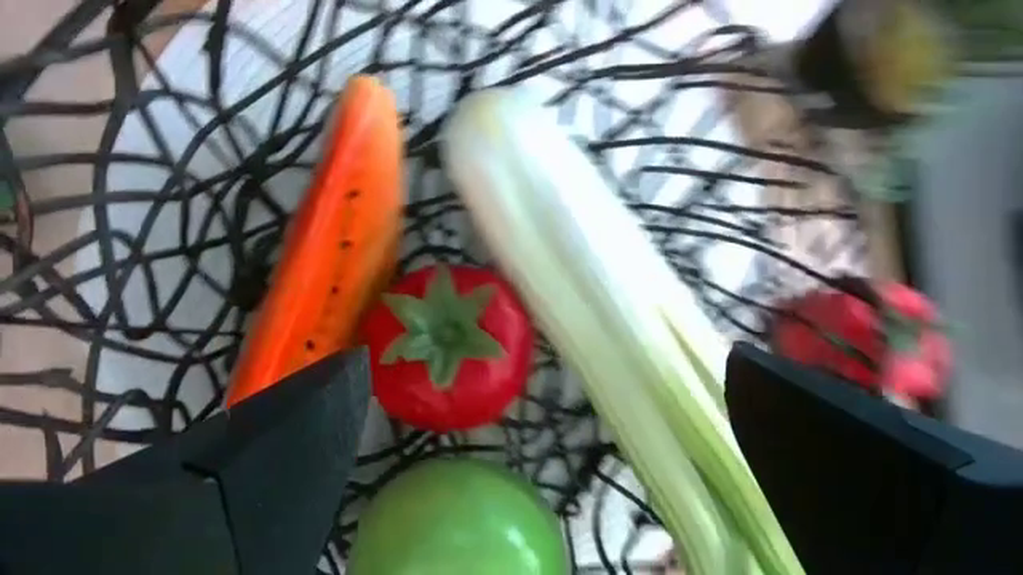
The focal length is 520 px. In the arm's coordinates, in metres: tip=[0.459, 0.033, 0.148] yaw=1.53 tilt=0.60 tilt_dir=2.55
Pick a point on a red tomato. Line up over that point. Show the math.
Red tomato: pixel (445, 345)
Spot straight below the gripper: (462, 370)
Error right in the picture ≈ -0.006 m
Error up in the picture ≈ 0.009 m
Picture right, in the arm's axes = (cos(yaw), sin(yaw)) = (cos(1.53), sin(1.53)) = (0.041, 0.999)
Picture up, in the arm's axes = (-sin(yaw), cos(yaw)) = (-0.999, 0.041)
Move = error right × picture right + error up × picture up = -0.006 × (0.041, 0.999) + 0.009 × (-0.999, 0.041) = (-0.009, -0.006) m
New position = tip + move = (0.459, 0.033) + (-0.009, -0.006) = (0.450, 0.027) m
Distance to move = √((-0.009)² + (-0.006)²) = 0.011 m
Lined up before the move (within 0.02 m)? 0.011 < 0.02, so yes
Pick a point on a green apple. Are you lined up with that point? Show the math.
Green apple: pixel (464, 519)
Spot straight below the gripper: (462, 370)
Error right in the picture ≈ 0.001 m
Error up in the picture ≈ -0.051 m
Picture right, in the arm's axes = (cos(yaw), sin(yaw)) = (cos(1.53), sin(1.53)) = (0.041, 0.999)
Picture up, in the arm's axes = (-sin(yaw), cos(yaw)) = (-0.999, 0.041)
Move = error right × picture right + error up × picture up = 0.001 × (0.041, 0.999) + (-0.051) × (-0.999, 0.041) = (0.051, -0.001) m
New position = tip + move = (0.459, 0.033) + (0.051, -0.001) = (0.510, 0.032) m
Distance to move = √(0.051² + (-0.001)²) = 0.051 m
Lined up (within 0.02 m)? 0.051 ≥ 0.02, so no
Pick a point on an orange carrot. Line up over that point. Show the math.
Orange carrot: pixel (320, 240)
Spot straight below the gripper: (462, 370)
Error right in the picture ≈ -0.050 m
Error up in the picture ≈ 0.042 m
Picture right, in the arm's axes = (cos(yaw), sin(yaw)) = (cos(1.53), sin(1.53)) = (0.041, 0.999)
Picture up, in the arm's axes = (-sin(yaw), cos(yaw)) = (-0.999, 0.041)
Move = error right × picture right + error up × picture up = -0.050 × (0.041, 0.999) + 0.042 × (-0.999, 0.041) = (-0.044, -0.048) m
New position = tip + move = (0.459, 0.033) + (-0.044, -0.048) = (0.415, -0.015) m
Distance to move = √((-0.044)² + (-0.048)²) = 0.065 m
Lined up before the move (within 0.02 m)? 0.065 ≥ 0.02, so no
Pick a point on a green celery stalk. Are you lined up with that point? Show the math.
Green celery stalk: pixel (608, 304)
Spot straight below the gripper: (462, 370)
Error right in the picture ≈ 0.046 m
Error up in the picture ≈ 0.023 m
Picture right, in the arm's axes = (cos(yaw), sin(yaw)) = (cos(1.53), sin(1.53)) = (0.041, 0.999)
Picture up, in the arm's axes = (-sin(yaw), cos(yaw)) = (-0.999, 0.041)
Move = error right × picture right + error up × picture up = 0.046 × (0.041, 0.999) + 0.023 × (-0.999, 0.041) = (-0.021, 0.047) m
New position = tip + move = (0.459, 0.033) + (-0.021, 0.047) = (0.438, 0.080) m
Distance to move = √((-0.021)² + 0.047²) = 0.051 m
Lined up (within 0.02 m)? 0.051 ≥ 0.02, so no
